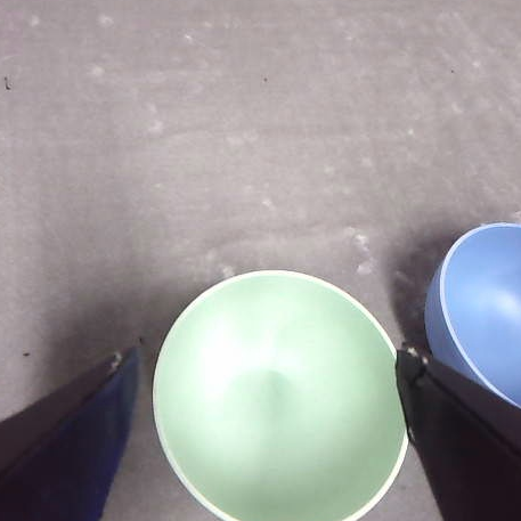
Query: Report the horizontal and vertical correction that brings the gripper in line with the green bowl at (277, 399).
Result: 6 millimetres to the right; 147 millimetres down
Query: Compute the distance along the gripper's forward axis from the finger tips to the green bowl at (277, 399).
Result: 188 millimetres
